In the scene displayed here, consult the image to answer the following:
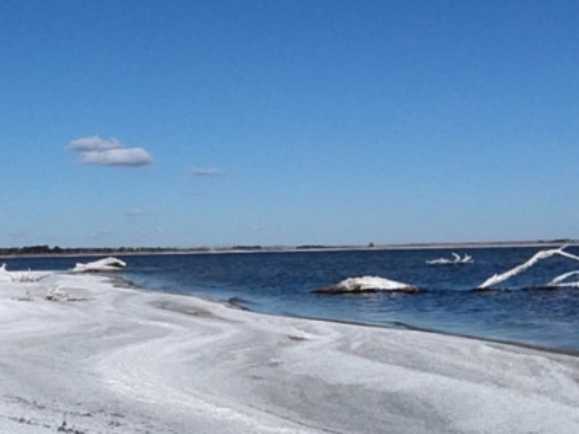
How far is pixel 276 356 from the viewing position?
521 inches

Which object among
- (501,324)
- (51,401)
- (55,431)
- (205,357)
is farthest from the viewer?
(501,324)

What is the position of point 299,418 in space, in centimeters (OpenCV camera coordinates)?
(11, 225, 872)

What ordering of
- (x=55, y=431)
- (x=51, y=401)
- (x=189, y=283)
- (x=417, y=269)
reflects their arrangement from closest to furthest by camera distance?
(x=55, y=431)
(x=51, y=401)
(x=189, y=283)
(x=417, y=269)

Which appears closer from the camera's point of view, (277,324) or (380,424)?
(380,424)

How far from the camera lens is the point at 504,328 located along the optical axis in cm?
2132

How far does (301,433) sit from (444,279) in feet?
138

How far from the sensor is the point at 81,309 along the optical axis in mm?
20700

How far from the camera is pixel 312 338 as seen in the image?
15717 millimetres

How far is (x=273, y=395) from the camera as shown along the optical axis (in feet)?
32.7

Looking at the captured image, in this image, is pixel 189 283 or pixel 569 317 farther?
pixel 189 283

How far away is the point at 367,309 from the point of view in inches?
1091

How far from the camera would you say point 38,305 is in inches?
838

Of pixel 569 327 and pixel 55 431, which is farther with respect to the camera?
pixel 569 327

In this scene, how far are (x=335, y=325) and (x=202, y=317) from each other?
11.3 ft

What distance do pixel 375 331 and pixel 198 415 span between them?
931cm

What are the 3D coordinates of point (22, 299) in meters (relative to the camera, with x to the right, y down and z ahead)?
(-8.17, 2.53, 23.18)

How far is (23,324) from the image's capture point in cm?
1596

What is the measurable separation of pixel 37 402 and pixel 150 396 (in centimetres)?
139

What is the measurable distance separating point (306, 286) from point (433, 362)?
30.7m

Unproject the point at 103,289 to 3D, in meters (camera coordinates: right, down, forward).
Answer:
(-7.84, 3.07, 32.40)

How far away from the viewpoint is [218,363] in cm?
1215

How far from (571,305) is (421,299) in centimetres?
625
